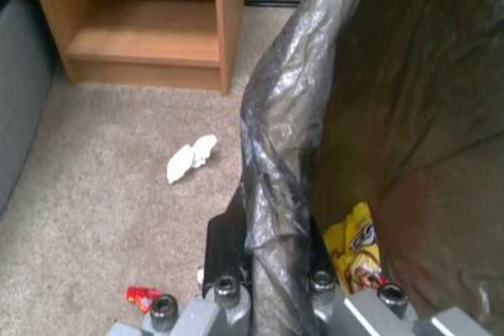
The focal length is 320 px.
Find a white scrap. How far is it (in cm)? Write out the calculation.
Location: (187, 158)
Opposite edges: (167, 171), (217, 141)
Apparent size = sqrt((217 - 167)^2 + (171 - 141)^2) = 58 px
Actual size: about 11.2 cm
Depth = focal length * actual size / apparent size = 320 * 11.2 / 58 = 61.8 cm
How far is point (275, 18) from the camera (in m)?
0.946
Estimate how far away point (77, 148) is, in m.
0.726
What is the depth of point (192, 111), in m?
0.768
